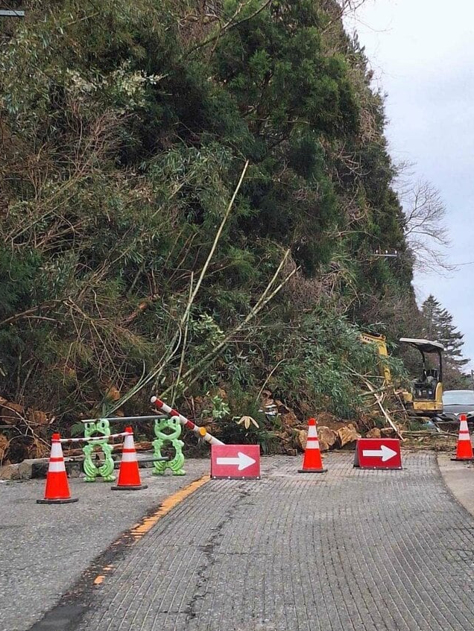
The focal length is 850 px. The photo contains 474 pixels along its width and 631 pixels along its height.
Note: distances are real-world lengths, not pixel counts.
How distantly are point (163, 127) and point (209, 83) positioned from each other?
178 cm

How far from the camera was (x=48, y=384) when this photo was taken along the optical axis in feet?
50.1

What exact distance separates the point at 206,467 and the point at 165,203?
6189 mm

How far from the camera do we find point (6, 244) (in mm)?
14275

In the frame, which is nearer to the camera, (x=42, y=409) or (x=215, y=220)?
(x=42, y=409)

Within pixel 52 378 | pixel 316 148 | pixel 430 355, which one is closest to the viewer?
pixel 52 378

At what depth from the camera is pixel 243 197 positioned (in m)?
21.1

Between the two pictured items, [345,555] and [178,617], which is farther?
[345,555]

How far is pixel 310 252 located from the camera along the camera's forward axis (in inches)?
934

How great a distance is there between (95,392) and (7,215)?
388 cm

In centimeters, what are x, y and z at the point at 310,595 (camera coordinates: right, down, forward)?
(48, 182, 556)

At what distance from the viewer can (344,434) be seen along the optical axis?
61.4 feet

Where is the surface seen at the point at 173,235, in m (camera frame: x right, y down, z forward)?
(-1.36, -1.72, 18.11)

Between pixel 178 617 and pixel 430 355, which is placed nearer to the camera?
pixel 178 617

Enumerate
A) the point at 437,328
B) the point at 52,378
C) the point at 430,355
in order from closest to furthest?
the point at 52,378
the point at 430,355
the point at 437,328

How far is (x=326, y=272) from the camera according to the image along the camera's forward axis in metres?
27.0

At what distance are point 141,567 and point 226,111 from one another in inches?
628

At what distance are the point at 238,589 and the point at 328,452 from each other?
41.1ft

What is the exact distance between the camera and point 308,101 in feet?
70.3

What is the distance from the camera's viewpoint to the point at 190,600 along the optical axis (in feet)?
17.8

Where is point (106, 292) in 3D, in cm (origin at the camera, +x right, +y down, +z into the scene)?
(-245, -43, 1592)

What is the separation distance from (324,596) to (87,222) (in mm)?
11133

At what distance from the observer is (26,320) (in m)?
14.9
